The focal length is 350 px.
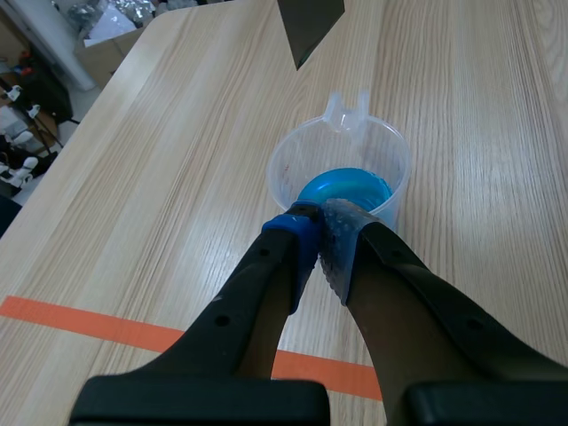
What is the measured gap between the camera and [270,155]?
367 mm

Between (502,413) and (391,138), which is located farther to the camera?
(391,138)

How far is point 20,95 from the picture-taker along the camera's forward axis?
4.912 feet

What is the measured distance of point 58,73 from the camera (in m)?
1.78

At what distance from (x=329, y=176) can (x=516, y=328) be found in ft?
0.55

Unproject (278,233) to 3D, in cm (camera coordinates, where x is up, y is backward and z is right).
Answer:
(-0.4, -10.1, -0.3)

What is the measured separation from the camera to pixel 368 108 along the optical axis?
1.211ft

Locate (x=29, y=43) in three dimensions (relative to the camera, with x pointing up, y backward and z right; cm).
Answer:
(88.8, -174.8, -130.2)

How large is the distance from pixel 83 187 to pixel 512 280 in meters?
0.45

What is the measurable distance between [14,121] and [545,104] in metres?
1.84

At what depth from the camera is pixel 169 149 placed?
0.41m

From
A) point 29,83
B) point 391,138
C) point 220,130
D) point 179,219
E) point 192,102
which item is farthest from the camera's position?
point 29,83

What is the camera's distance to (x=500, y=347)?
0.06m

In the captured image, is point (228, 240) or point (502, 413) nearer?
point (502, 413)

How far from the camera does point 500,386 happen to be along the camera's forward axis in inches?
1.75

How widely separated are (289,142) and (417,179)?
0.423 feet

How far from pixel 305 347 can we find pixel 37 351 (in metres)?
0.24

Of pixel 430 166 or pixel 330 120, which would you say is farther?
pixel 430 166

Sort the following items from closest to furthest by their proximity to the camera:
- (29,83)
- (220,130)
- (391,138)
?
(391,138) → (220,130) → (29,83)

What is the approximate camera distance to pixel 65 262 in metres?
0.36

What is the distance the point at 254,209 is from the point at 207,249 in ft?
0.19

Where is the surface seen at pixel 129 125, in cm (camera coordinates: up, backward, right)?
(12.5, -46.1, -21.0)

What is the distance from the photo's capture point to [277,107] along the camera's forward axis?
406mm
